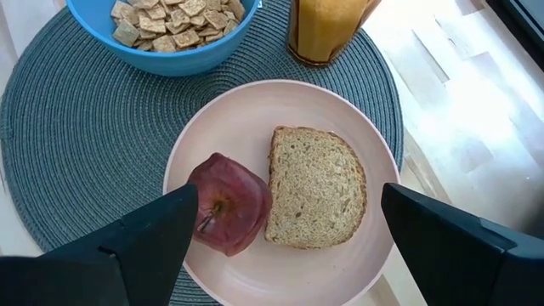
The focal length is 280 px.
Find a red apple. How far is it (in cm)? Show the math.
Pixel: (226, 204)
Edge pixels: (204, 244), (243, 166)
Size in pixels = sqrt((243 - 204)^2 + (244 - 166)^2) = 87 px
Actual size ≈ 5.2 cm
Depth = focal length * actual size / size in pixels = 280 * 5.2 / 87 = 16.7 cm
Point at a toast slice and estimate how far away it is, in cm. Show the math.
Pixel: (314, 187)
Edge pixels: (314, 248), (320, 130)
Size in pixels = sqrt((320 - 314)^2 + (248 - 130)^2) = 118 px
Actual size ≈ 10.0 cm
Depth = focal length * actual size / size in pixels = 280 * 10.0 / 118 = 23.7 cm
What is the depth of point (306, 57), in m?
0.280
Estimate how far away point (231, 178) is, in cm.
16.9
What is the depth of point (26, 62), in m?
0.255
